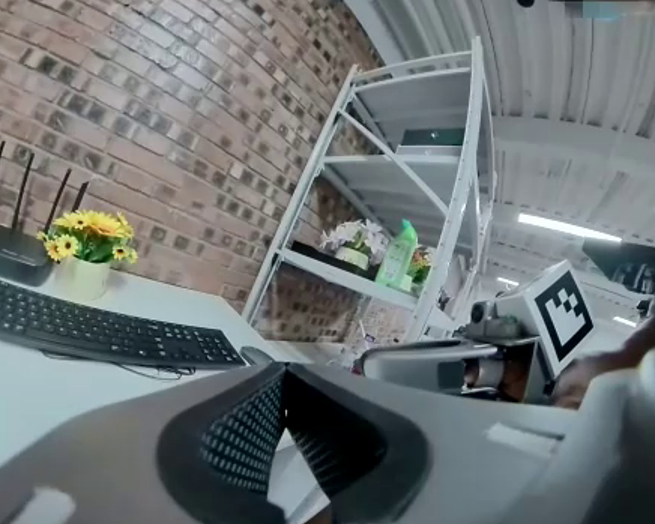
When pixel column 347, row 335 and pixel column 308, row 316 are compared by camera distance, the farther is pixel column 347, row 335.
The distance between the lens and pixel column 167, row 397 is 5.7 centimeters.
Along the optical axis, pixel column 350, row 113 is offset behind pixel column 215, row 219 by 36.7 centimeters.
